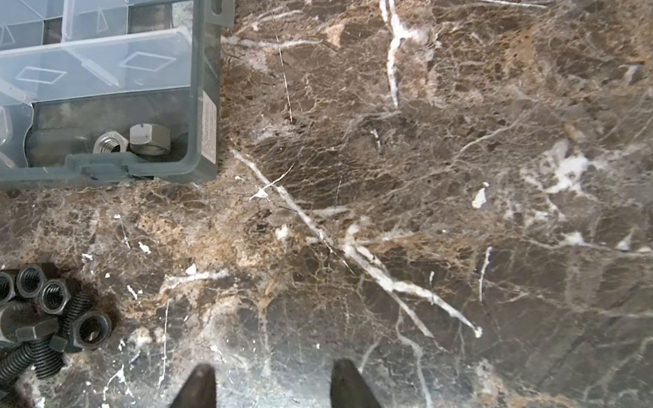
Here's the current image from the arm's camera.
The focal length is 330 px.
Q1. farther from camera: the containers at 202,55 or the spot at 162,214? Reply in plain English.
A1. It's the spot at 162,214.

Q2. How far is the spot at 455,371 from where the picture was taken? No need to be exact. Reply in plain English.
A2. Depth: 19 cm.

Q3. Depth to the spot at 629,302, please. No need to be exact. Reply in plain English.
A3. Looks like 19 cm.

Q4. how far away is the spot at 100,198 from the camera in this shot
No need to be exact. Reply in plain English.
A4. About 20 cm from the camera.

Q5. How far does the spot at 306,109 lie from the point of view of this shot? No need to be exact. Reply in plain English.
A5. Around 21 cm.

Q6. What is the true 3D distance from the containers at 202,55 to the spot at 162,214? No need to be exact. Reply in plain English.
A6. Roughly 10 cm in a straight line.

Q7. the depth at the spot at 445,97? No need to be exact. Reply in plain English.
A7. Close to 21 cm.

